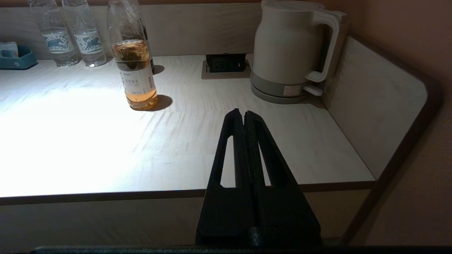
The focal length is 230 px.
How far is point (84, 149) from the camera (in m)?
0.392
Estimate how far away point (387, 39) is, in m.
0.329
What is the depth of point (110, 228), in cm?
36.1
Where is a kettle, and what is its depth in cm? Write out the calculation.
Pixel: (289, 42)
Opposite edges: (254, 45), (338, 60)
Size in the image = sqrt((338 - 254)^2 + (60 - 45)^2) = 85 px
Physical size: about 16.8 cm
Distance = focal length * physical size / size in the image = 230 * 16.8 / 85 = 45.5 cm
